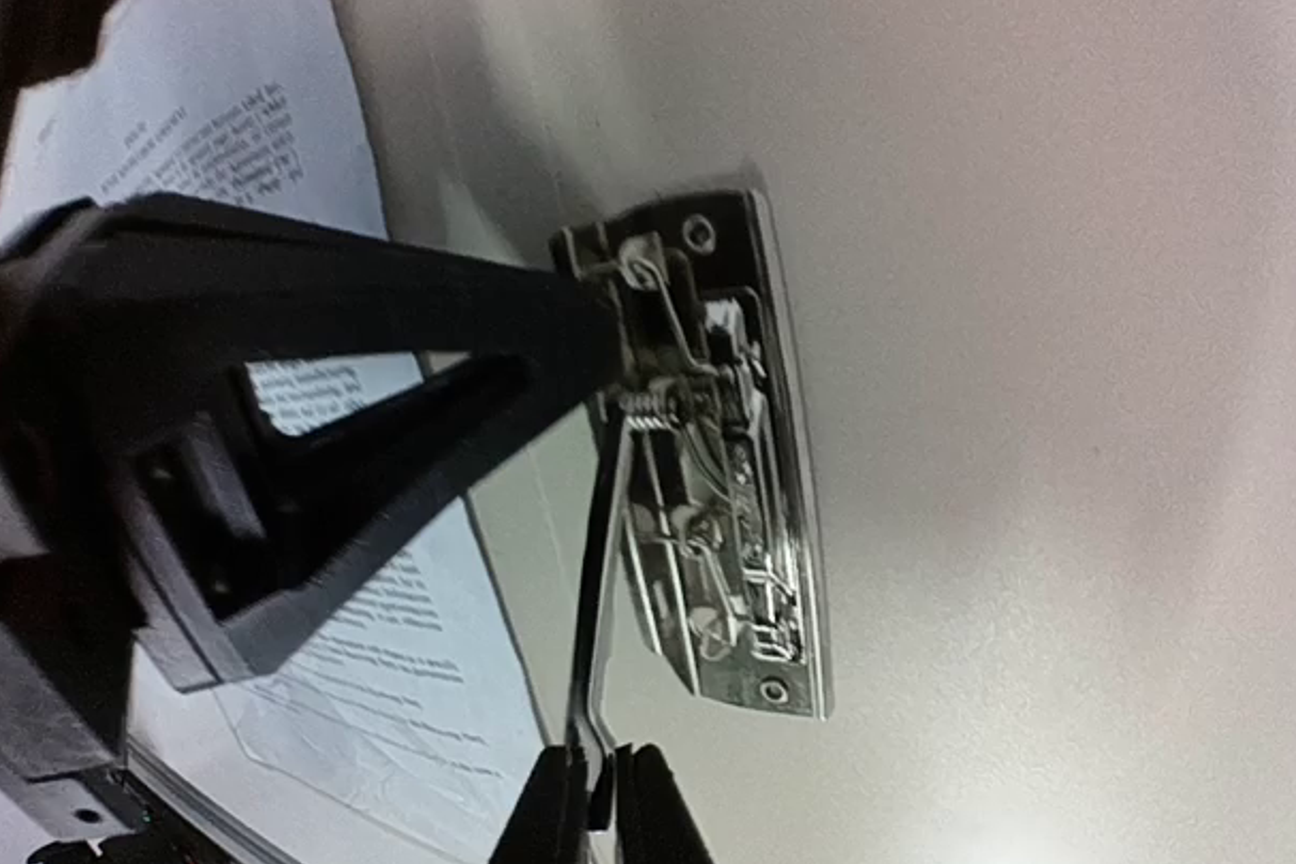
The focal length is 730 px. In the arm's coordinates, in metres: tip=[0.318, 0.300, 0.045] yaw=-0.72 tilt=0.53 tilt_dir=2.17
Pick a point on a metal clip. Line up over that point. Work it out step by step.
Metal clip: pixel (722, 549)
Going straight down, the gripper lands at: (730, 604)
Offset right in the image ≈ -0.002 m
Offset up in the image ≈ 0.011 m
Image right, in the arm's axes = (cos(yaw), sin(yaw)) = (cos(-0.72), sin(-0.72)) = (0.752, -0.659)
Image up, in the arm's axes = (-sin(yaw), cos(yaw)) = (0.659, 0.752)
Move = offset right × image right + offset up × image up = -0.002 × (0.752, -0.659) + 0.011 × (0.659, 0.752) = (0.006, 0.010) m
Goal = tip + move = (0.318, 0.300) + (0.006, 0.010) = (0.324, 0.310) m
Length of the move = √(0.006² + 0.010²) = 0.012 m
Already lined up (within 0.02 m)? 0.012 < 0.02, so yes
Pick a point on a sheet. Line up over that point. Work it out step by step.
Sheet: pixel (220, 90)
Going straight down, the gripper lands at: (730, 604)
Offset right in the image ≈ -0.138 m
Offset up in the image ≈ 0.105 m
Image right, in the arm's axes = (cos(yaw), sin(yaw)) = (cos(-0.72), sin(-0.72)) = (0.752, -0.659)
Image up, in the arm's axes = (-sin(yaw), cos(yaw)) = (0.659, 0.752)
Move = offset right × image right + offset up × image up = -0.138 × (0.752, -0.659) + 0.105 × (0.659, 0.752) = (-0.035, 0.170) m
Goal = tip + move = (0.318, 0.300) + (-0.035, 0.170) = (0.283, 0.470) m
Length of the move = √((-0.035)² + 0.170²) = 0.174 m
Already lined up (within 0.02 m)? 0.174 ≥ 0.02, so no
